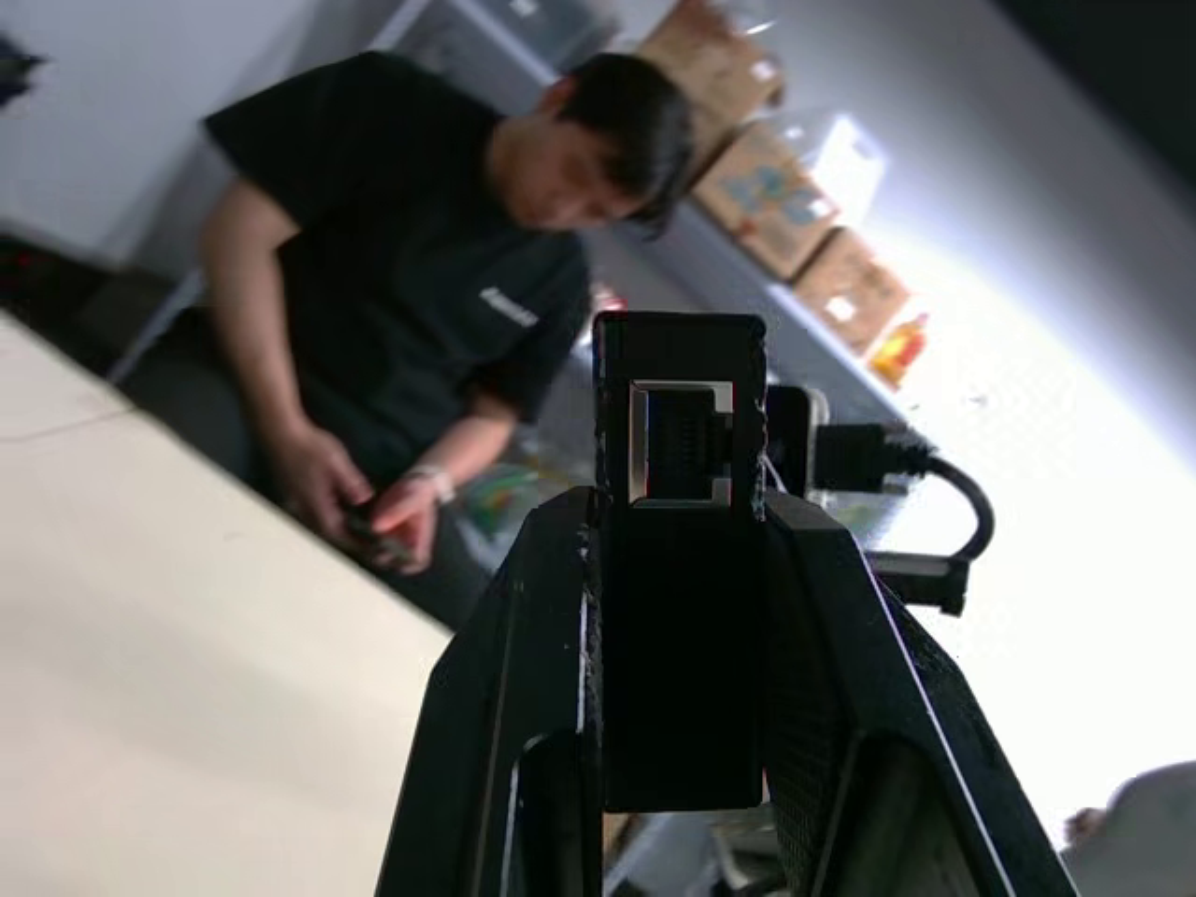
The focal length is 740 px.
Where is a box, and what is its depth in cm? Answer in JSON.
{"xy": [856, 298], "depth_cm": 148.7}
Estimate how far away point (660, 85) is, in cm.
92.0
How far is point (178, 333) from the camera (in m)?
0.878
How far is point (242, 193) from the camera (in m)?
0.870
